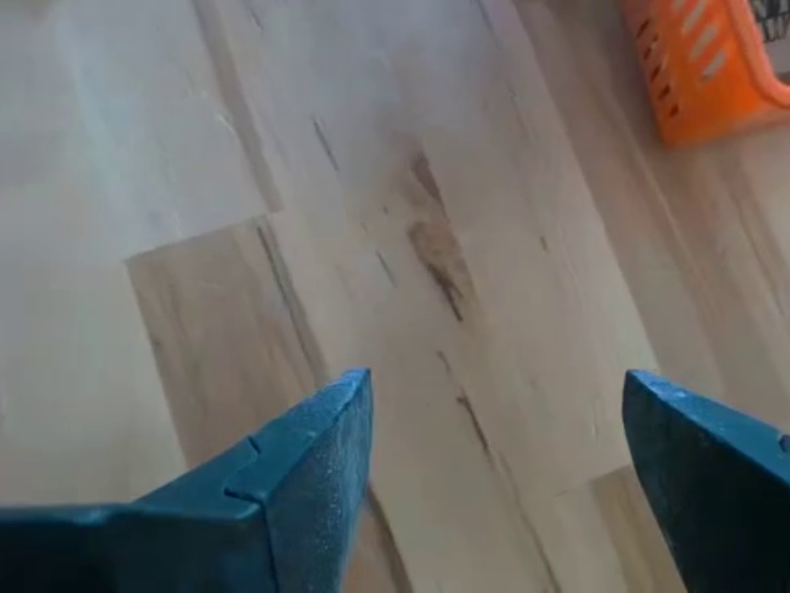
Is the arm lined up on the orange bin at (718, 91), give or take 4 cm? Yes or no?

no

Is the gripper going to be short of the orange bin even after moving 2.4 cm in the direction it points? Yes or no?

yes

